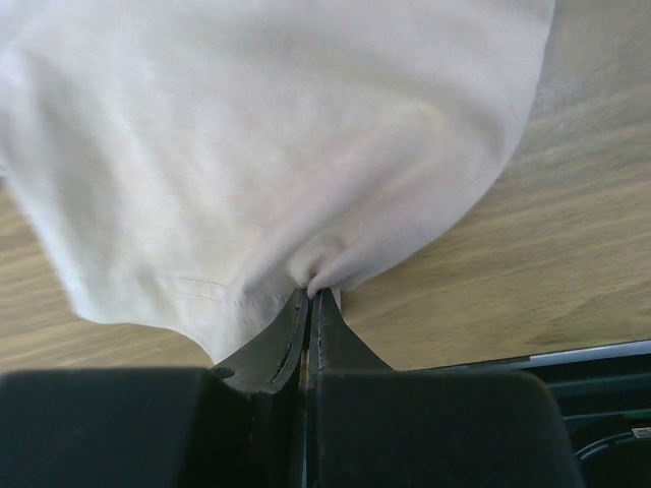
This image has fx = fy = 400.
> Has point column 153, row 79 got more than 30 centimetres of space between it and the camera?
No.
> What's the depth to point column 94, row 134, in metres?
0.140 metres.
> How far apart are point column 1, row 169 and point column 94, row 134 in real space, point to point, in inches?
1.5 inches.
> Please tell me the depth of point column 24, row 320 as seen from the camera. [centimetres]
19.8 centimetres.
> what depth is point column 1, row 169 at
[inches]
5.7 inches.
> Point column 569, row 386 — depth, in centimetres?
17.4 centimetres.
